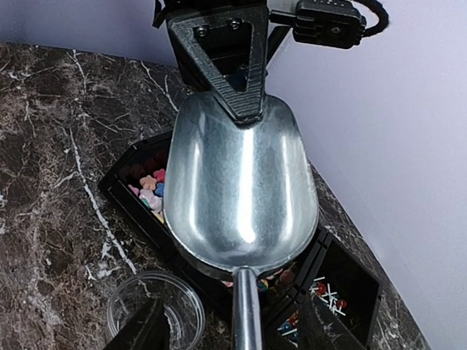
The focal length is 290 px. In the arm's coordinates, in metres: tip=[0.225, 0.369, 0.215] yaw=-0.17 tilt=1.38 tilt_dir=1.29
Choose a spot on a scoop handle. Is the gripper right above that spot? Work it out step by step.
Scoop handle: pixel (246, 313)
Going straight down, the gripper lands at: (233, 309)
Offset right in the picture ≈ -0.009 m, after correcting for the viewing angle (in raw pixels, the point is right of the landing spot)
Offset up in the picture ≈ -0.012 m
Picture right, in the arm's axes = (cos(yaw), sin(yaw)) = (cos(-0.17), sin(-0.17)) = (0.986, -0.169)
Picture up, in the arm's axes = (-sin(yaw), cos(yaw)) = (0.169, 0.986)
Move = offset right × picture right + offset up × picture up = -0.009 × (0.986, -0.169) + (-0.012) × (0.169, 0.986) = (-0.011, -0.010) m
New position = tip + move = (0.225, 0.369) + (-0.011, -0.010) = (0.214, 0.359) m
Distance to move = √((-0.011)² + (-0.010)²) = 0.015 m
Lined up (within 0.02 m)? 0.015 < 0.02, so yes
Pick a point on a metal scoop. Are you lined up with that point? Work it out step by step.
Metal scoop: pixel (241, 199)
Going straight down, the gripper lands at: (233, 309)
Offset right in the picture ≈ -0.003 m
Offset up in the picture ≈ 0.043 m
Picture right, in the arm's axes = (cos(yaw), sin(yaw)) = (cos(-0.17), sin(-0.17)) = (0.986, -0.169)
Picture up, in the arm's axes = (-sin(yaw), cos(yaw)) = (0.169, 0.986)
Move = offset right × picture right + offset up × picture up = -0.003 × (0.986, -0.169) + 0.043 × (0.169, 0.986) = (0.004, 0.043) m
New position = tip + move = (0.225, 0.369) + (0.004, 0.043) = (0.229, 0.412) m
Distance to move = √(0.004² + 0.043²) = 0.043 m
Lined up (within 0.02 m)? 0.043 ≥ 0.02, so no
